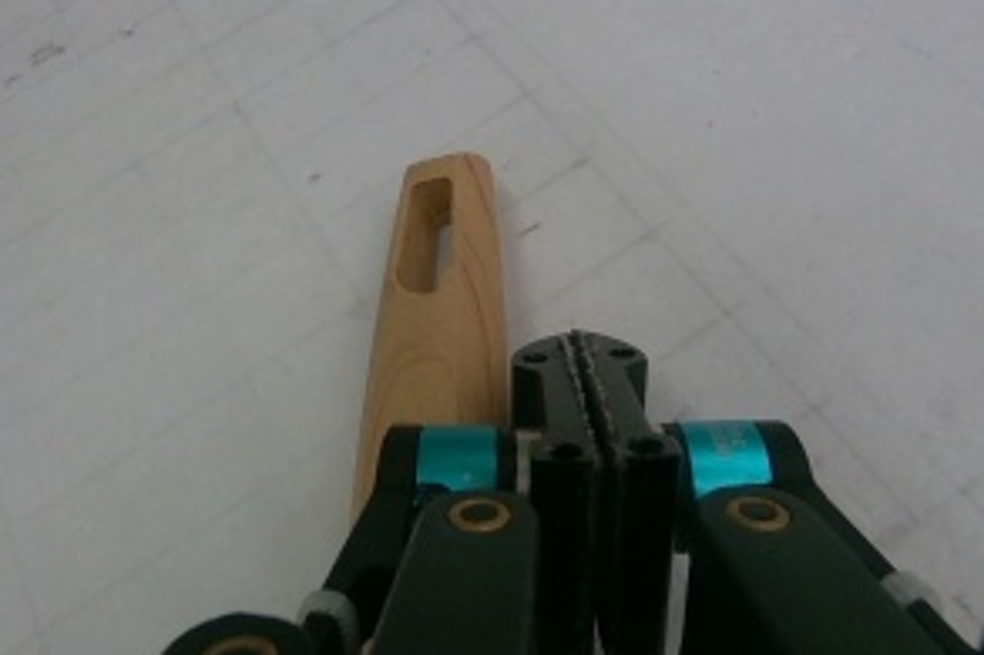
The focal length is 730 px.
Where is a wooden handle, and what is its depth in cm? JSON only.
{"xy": [441, 330], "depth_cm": 9.8}
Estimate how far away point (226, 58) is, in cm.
15.5
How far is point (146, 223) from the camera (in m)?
0.143
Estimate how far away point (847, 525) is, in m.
0.076
